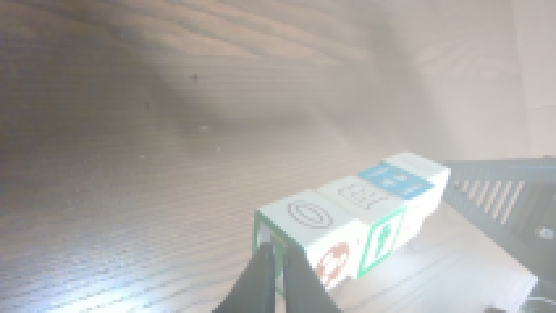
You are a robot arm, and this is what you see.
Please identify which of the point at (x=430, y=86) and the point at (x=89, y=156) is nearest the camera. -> The point at (x=89, y=156)
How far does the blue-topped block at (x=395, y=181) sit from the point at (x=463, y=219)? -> 379 mm
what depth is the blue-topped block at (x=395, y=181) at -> 138 mm
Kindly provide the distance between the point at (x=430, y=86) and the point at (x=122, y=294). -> 424 mm
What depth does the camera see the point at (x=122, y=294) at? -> 160 mm
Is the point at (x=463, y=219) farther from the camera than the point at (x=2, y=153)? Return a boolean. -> True
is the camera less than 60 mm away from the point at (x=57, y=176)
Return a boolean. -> False
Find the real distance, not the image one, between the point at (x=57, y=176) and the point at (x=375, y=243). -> 161 mm
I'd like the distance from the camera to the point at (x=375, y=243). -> 118 mm
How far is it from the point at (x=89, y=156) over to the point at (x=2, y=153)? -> 35 mm
